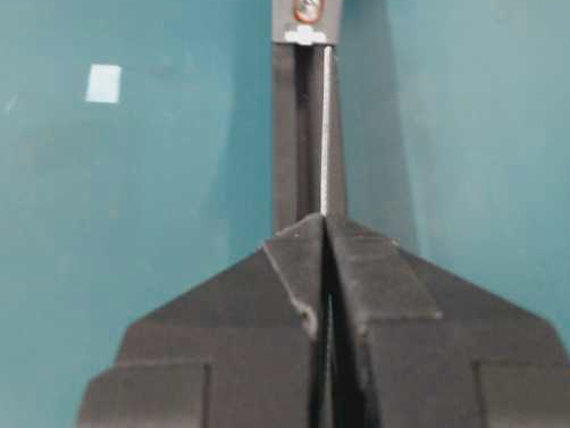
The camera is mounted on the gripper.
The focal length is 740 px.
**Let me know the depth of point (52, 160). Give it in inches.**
approximately 9.8in

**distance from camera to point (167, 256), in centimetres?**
approximately 23.0cm

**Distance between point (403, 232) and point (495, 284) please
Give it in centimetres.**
approximately 3.3cm

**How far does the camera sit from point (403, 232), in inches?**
approximately 9.4in

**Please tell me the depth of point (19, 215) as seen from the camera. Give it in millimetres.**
approximately 236mm

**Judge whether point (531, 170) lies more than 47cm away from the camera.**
no

